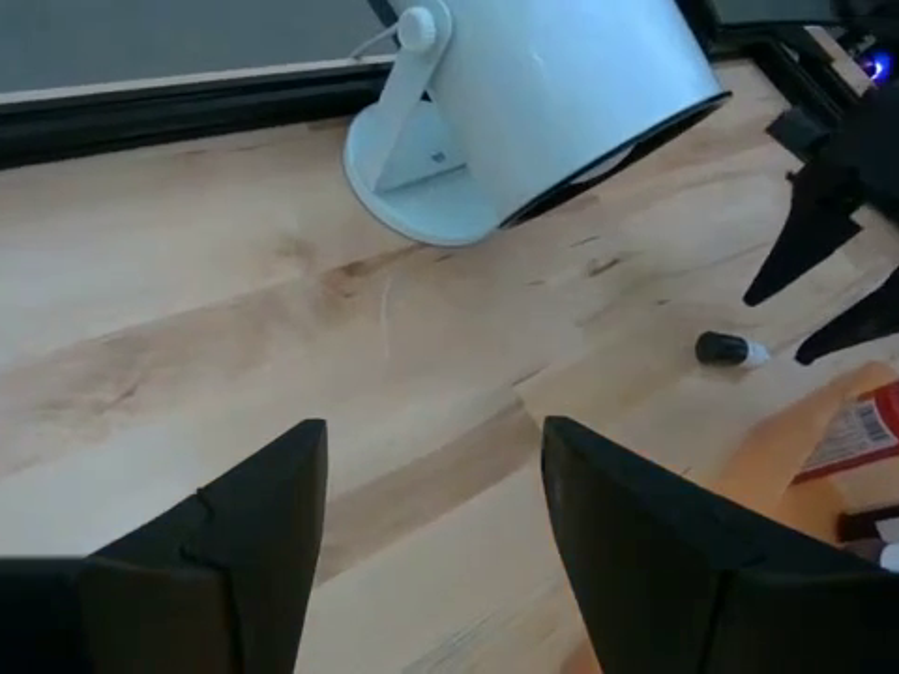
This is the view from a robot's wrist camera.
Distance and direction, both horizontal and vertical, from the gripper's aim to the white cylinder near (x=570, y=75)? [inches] right: 2.3 inches; up: 2.9 inches
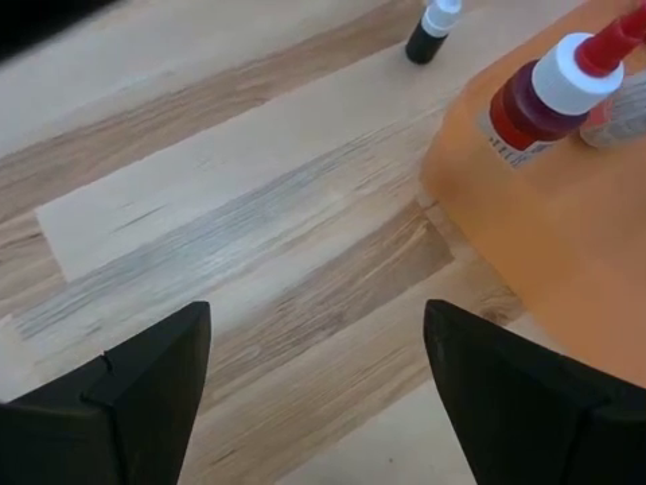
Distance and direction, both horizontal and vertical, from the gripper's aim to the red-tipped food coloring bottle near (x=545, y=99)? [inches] right: 3.7 inches; up: 2.1 inches
